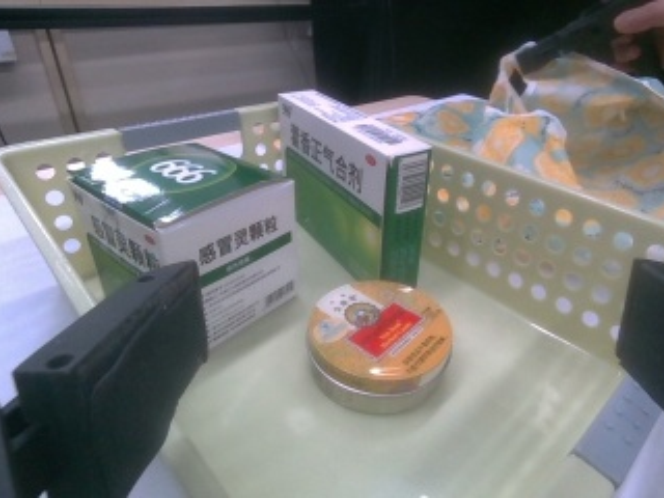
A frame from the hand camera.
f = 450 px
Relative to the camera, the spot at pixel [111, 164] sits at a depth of 0.245 metres.
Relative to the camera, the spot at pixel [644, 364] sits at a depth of 0.085 metres.
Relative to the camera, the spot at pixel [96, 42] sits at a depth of 1.375 metres.
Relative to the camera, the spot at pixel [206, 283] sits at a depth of 0.219 metres.
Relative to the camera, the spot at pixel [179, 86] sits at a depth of 1.592 metres.
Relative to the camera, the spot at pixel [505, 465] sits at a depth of 0.184 metres.
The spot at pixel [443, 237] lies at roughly 0.290 metres from the camera.
